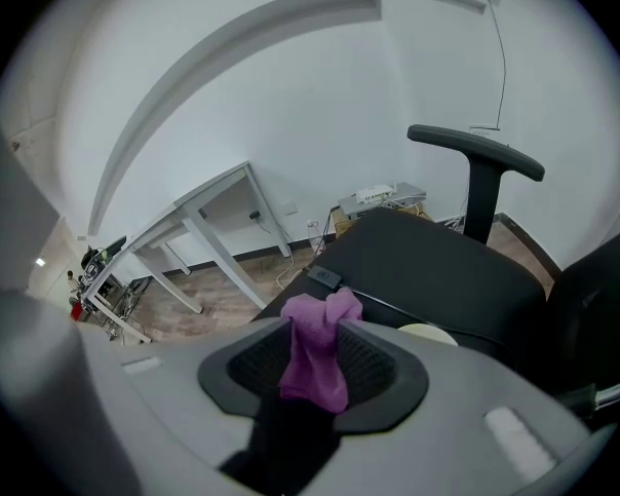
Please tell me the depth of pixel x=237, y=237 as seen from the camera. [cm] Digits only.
121.6
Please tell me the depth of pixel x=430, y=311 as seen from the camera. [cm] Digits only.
17.1
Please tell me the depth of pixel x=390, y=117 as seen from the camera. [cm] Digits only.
59.4
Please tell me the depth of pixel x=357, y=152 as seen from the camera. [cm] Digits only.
74.2
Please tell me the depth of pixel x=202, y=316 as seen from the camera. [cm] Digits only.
103.4
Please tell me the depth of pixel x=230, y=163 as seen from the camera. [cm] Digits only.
83.6
